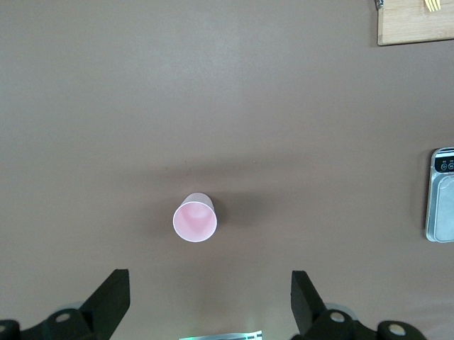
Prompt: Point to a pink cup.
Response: [195, 217]

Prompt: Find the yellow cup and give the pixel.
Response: yellow cup not visible

